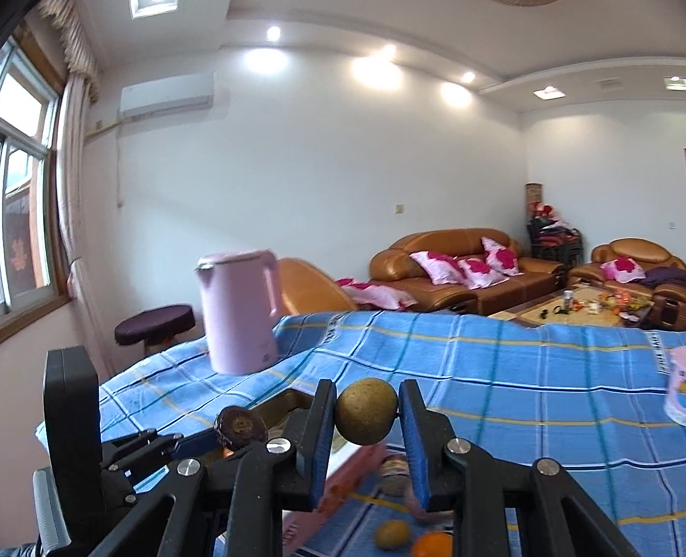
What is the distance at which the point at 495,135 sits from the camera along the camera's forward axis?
342.0 centimetres

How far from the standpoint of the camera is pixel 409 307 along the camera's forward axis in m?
2.005

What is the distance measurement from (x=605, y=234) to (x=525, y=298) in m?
1.967

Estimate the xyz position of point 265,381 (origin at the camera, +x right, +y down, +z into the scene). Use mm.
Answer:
(-128, 164, 458)

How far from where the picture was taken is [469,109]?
318.8 cm

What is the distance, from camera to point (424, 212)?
3.033 meters

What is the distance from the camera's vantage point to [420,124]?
9.529 ft

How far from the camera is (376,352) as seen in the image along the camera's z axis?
1.616ft

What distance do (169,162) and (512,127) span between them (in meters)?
4.377

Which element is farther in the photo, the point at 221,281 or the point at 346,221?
the point at 346,221

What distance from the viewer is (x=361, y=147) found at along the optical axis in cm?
265.7

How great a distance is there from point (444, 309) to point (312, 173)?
1563 mm

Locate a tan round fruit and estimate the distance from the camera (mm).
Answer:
(366, 411), 99 mm

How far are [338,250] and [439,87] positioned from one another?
7.868ft

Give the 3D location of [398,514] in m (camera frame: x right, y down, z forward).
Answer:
(0.045, 0.204, 0.198)

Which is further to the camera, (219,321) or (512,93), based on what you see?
(512,93)

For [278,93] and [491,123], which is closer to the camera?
[278,93]

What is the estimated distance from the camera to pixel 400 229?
9.628 feet
